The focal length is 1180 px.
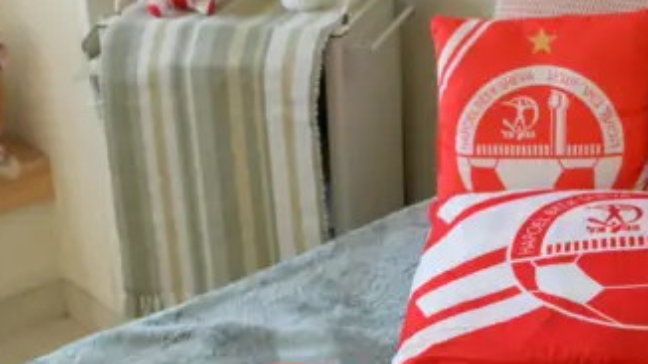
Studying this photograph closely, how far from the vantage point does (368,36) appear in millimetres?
2256

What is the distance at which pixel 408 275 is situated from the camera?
1.77m

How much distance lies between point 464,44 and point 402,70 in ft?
2.39

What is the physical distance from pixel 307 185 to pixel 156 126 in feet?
1.01

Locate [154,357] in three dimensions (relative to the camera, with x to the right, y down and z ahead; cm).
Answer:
(-23, 24, 162)

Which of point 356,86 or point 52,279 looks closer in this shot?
point 356,86

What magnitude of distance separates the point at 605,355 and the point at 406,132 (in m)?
1.21

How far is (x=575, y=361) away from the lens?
1422 millimetres

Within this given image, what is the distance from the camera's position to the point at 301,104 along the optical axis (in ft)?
7.00

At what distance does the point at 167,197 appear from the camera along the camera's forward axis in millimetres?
2286

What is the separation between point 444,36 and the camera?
186cm

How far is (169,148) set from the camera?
7.36 feet

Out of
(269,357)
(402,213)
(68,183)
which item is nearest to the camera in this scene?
(269,357)

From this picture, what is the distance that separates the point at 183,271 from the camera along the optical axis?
234 cm

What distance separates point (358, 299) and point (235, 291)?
19 centimetres

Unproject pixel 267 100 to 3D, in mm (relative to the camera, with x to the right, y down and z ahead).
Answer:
(-102, -147, 2149)

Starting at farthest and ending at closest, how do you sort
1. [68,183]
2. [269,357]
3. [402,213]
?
[68,183] > [402,213] > [269,357]

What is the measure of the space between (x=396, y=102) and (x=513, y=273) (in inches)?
36.8

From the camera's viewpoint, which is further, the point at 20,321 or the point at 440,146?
the point at 20,321

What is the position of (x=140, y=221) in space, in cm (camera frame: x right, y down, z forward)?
(-36, 8, 232)

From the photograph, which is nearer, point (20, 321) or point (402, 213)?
point (402, 213)

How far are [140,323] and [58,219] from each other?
1.24 meters

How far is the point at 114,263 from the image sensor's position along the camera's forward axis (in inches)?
107
